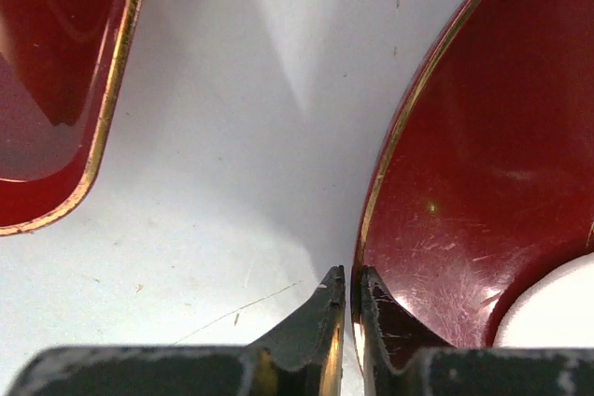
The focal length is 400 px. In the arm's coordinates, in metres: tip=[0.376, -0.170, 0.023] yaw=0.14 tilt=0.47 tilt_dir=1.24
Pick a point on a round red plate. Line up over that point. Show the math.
Round red plate: at (517, 140)
Going straight down, the gripper lands at: (345, 260)
Error right in the image ≈ 0.065 m
Error up in the image ≈ 0.045 m
Image right, in the arm's axes = (cos(yaw), sin(yaw)) = (cos(0.14), sin(0.14)) = (0.990, 0.140)
Image up, in the arm's axes = (-sin(yaw), cos(yaw)) = (-0.140, 0.990)
Move = error right * image right + error up * image up = 0.065 * (0.990, 0.140) + 0.045 * (-0.140, 0.990) = (0.058, 0.054) m
New position = tip + move = (0.376, -0.170) + (0.058, 0.054) = (0.434, -0.116) m
Length of the move = sqrt(0.058^2 + 0.054^2) = 0.079 m
Lined up before the move (within 0.02 m)? 0.079 >= 0.02, so no
